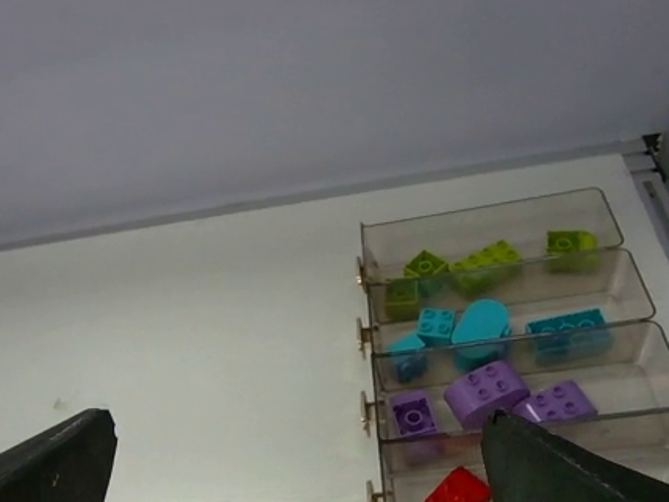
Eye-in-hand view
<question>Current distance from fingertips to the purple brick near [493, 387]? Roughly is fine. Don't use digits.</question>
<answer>thirty-eight centimetres</answer>
